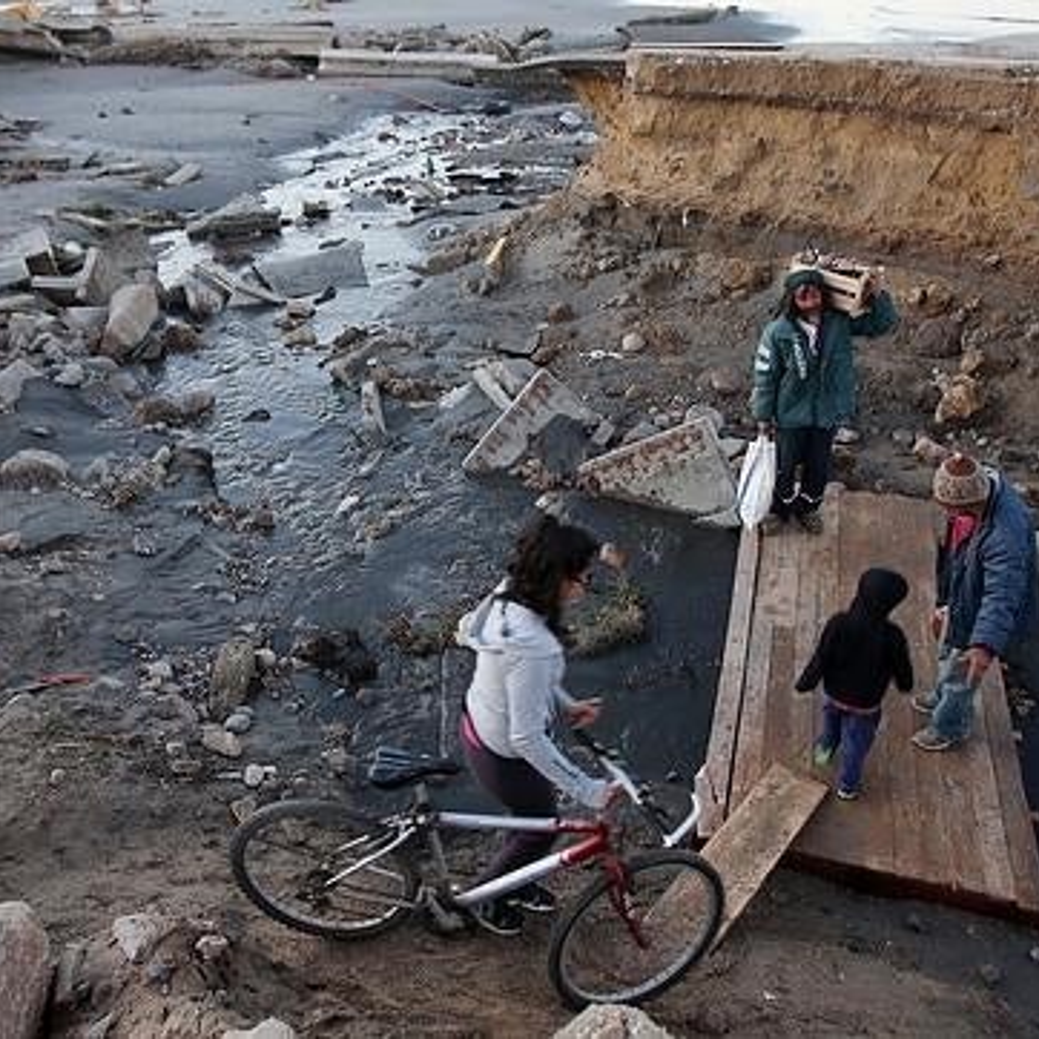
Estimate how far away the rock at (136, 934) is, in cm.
358.4
